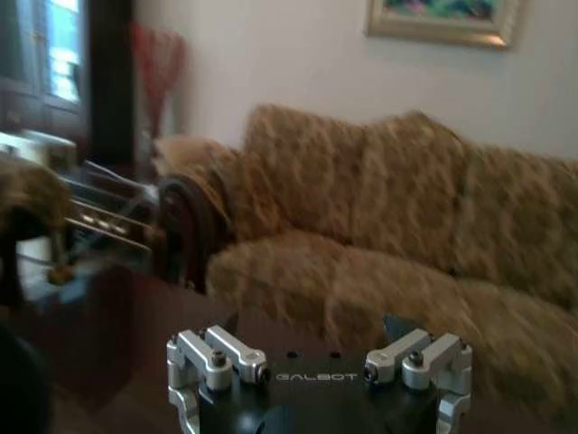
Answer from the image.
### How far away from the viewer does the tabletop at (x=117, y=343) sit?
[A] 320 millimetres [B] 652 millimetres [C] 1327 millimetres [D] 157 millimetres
[B] 652 millimetres

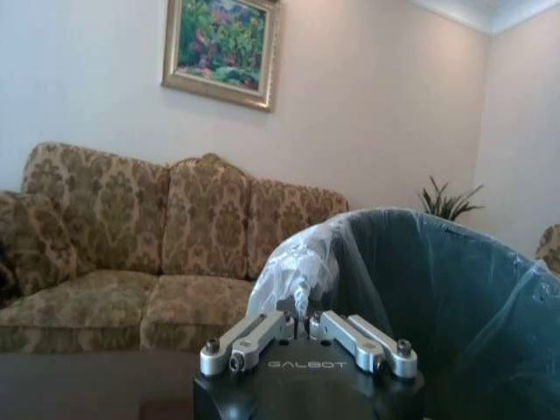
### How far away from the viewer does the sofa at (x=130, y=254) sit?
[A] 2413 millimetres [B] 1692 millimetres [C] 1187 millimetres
[B] 1692 millimetres

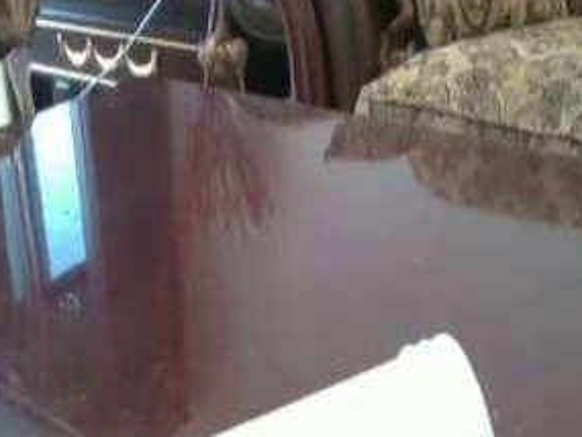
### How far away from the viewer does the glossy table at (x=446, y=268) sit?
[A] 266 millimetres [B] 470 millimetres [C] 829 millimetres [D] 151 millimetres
[B] 470 millimetres

